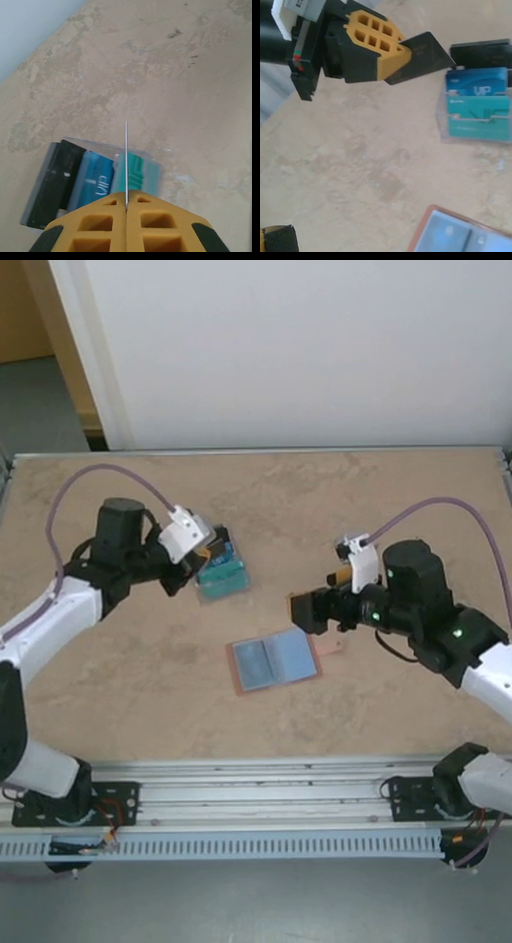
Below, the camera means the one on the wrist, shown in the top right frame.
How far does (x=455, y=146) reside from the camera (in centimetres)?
38.3

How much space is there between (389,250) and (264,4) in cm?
29.7

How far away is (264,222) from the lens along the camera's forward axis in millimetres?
495

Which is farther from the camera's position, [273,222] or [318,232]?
[273,222]

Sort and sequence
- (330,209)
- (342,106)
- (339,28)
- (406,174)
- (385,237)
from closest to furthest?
1. (339,28)
2. (385,237)
3. (406,174)
4. (330,209)
5. (342,106)

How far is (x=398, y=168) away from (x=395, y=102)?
13.7cm

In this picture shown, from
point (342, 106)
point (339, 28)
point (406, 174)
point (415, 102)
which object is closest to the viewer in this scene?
point (339, 28)

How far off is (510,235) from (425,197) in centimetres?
11.8

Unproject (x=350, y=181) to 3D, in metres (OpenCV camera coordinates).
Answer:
(-0.055, 0.089, 0.447)

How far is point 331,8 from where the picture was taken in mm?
245

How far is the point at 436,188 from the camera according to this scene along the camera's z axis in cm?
36.2

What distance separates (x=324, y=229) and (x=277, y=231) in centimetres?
35.7

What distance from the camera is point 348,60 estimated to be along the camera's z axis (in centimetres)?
25.3

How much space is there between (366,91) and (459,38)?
8.10 inches

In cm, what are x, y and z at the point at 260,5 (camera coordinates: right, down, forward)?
(-10.4, -10.1, 25.0)

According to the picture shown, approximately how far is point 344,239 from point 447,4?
1.678 feet

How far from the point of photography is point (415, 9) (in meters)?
0.654

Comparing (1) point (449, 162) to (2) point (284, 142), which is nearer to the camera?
(1) point (449, 162)

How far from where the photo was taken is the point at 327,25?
0.249 metres

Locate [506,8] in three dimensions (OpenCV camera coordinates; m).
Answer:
(0.225, -0.219, 0.498)

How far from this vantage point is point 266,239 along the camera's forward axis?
8.4 cm

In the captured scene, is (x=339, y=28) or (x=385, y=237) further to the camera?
(x=385, y=237)

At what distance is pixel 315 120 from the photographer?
0.595m
